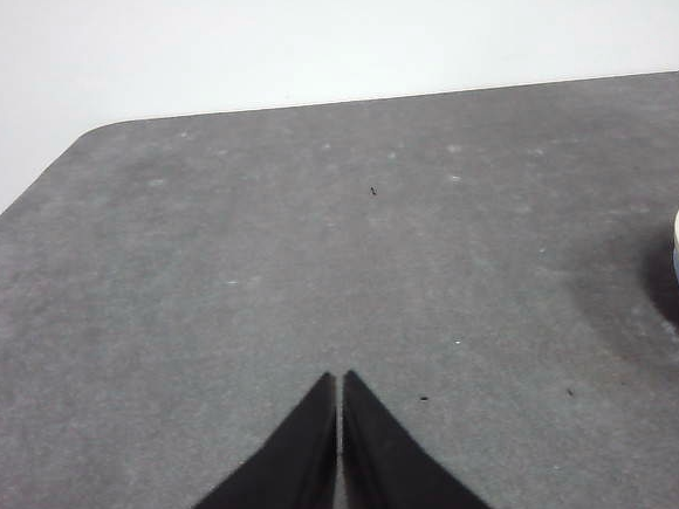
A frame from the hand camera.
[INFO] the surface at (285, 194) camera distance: 19 in
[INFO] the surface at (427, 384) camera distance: 11 in
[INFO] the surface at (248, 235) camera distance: 17 in
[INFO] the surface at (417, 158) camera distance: 21 in
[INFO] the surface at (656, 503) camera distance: 9 in
